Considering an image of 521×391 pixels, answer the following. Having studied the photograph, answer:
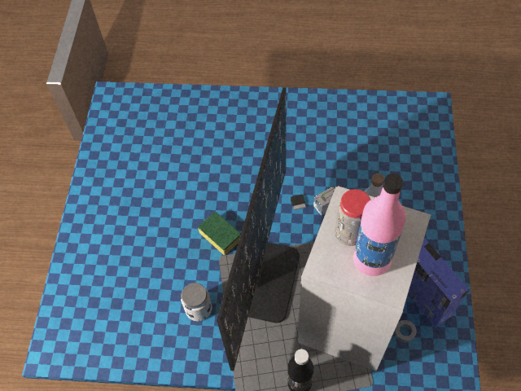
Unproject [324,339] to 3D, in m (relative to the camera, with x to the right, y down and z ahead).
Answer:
(0.154, 0.347, 1.555)

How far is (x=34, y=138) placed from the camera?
3.039 meters

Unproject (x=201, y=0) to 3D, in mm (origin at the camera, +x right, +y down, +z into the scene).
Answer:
(-317, -1047, 3463)

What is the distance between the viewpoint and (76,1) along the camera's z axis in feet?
9.518

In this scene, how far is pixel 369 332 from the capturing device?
1404 millimetres

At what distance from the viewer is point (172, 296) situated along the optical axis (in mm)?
1734

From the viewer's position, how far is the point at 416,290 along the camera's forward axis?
5.417 ft

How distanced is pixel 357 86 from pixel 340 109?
1146 mm

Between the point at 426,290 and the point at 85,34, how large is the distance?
6.691ft

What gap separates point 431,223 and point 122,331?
35.36 inches

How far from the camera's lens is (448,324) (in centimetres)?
166.9

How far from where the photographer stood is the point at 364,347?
1497 millimetres

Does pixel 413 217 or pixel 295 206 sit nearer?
pixel 413 217

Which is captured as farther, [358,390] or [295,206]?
[295,206]

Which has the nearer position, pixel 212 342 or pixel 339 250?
pixel 339 250

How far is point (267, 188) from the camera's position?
1482mm

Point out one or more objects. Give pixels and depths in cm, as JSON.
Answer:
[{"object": "plug", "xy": [298, 202], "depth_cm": 185.5}, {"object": "bottle", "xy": [299, 371], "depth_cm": 144.9}]

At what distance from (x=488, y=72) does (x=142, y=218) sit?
2.048 metres
